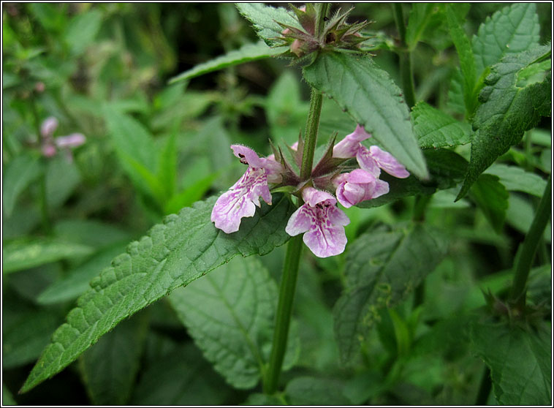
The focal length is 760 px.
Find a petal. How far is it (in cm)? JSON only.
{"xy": [388, 162], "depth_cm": 14.0}
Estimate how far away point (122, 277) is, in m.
0.139
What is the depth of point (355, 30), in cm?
13.2
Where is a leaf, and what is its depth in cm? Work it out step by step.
Position in the image: (158, 273)
Edge pixels: (22, 387), (283, 197)
Size in pixels = sqrt((283 - 22)**2 + (387 - 197)**2) = 323 px
Actual size ~ 5.9 cm
Distance = focal length * actual size / size in pixels = 760 * 5.9 / 323 = 13.9 cm
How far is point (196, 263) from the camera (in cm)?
13.3
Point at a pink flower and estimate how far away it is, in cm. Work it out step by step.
Position in the image: (245, 190)
Edge pixels: (221, 229), (265, 158)
Size in pixels = sqrt((265 - 221)**2 + (229 - 158)**2) = 84 px
Actual size ~ 1.5 cm
Distance = focal length * actual size / size in pixels = 760 * 1.5 / 84 = 13.6 cm
